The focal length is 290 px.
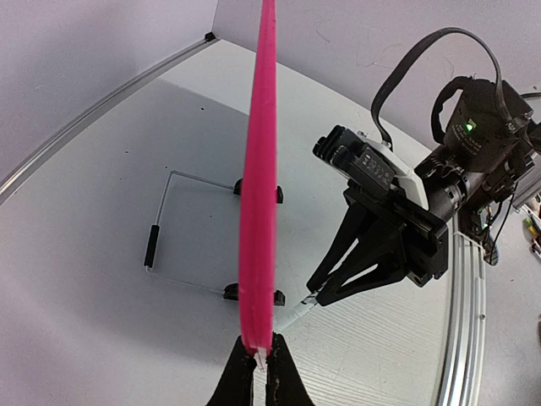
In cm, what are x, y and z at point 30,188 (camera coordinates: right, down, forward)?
(-34.6, -1.4, 33.1)

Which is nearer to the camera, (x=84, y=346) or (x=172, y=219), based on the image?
(x=84, y=346)

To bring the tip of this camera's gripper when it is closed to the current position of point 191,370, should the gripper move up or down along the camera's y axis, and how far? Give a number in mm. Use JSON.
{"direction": "down", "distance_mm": 140}

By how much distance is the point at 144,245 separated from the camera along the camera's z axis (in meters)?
0.34

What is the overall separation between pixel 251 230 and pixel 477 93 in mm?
213

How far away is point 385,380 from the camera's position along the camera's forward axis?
31.4 cm

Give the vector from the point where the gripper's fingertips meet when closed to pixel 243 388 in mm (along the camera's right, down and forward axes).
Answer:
(-5, -5, -33)

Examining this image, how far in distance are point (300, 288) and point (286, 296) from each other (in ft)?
0.08

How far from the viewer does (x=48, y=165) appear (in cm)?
36.0

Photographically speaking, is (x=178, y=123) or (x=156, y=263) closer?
(x=156, y=263)

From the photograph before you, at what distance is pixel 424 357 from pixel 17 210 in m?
0.64

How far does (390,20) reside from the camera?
0.53 m

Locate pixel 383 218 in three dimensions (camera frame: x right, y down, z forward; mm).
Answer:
(91, 16, 206)

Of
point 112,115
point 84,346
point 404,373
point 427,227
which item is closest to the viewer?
point 427,227

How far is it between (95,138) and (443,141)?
0.48m

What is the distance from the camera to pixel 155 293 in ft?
1.03

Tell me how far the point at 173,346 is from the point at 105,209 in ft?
0.66

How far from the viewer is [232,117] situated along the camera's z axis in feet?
1.71

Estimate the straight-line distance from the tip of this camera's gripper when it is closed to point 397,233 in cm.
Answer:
14.2

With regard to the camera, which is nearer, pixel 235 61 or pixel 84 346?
pixel 84 346

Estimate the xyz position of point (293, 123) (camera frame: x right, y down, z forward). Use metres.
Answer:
(0.061, -0.149, 0.559)

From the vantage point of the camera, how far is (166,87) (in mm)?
528

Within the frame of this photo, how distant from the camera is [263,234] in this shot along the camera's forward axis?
5.7cm

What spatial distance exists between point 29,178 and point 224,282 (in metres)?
0.34

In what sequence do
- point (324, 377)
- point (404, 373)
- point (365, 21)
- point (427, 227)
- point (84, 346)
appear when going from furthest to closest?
1. point (365, 21)
2. point (404, 373)
3. point (324, 377)
4. point (84, 346)
5. point (427, 227)

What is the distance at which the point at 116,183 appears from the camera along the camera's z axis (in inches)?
14.93

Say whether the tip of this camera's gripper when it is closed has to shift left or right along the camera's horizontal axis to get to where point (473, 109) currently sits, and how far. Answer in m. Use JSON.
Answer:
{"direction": "right", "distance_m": 0.153}
